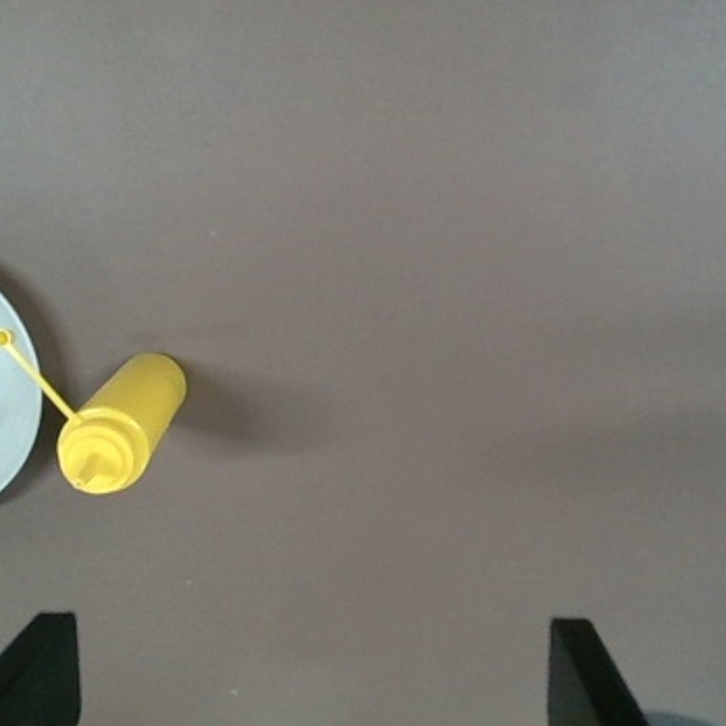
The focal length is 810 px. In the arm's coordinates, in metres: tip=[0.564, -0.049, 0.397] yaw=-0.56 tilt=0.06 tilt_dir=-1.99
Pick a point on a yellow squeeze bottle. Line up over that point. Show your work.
Yellow squeeze bottle: pixel (111, 433)
Where the gripper would land: (346, 329)
Gap right in the image ≈ -0.119 m
Gap up in the image ≈ -0.030 m
Image right, in the arm's axes = (cos(yaw), sin(yaw)) = (cos(-0.56), sin(-0.56)) = (0.847, -0.531)
Image up, in the arm's axes = (-sin(yaw), cos(yaw)) = (0.531, 0.847)
Move = gap right × image right + gap up × image up = -0.119 × (0.847, -0.531) + (-0.030) × (0.531, 0.847) = (-0.117, 0.038) m
Goal = tip + move = (0.564, -0.049) + (-0.117, 0.038) = (0.447, -0.011) m
Distance to move = √((-0.117)² + 0.038²) = 0.123 m
Lined up before the move (within 0.02 m)? 0.123 ≥ 0.02, so no
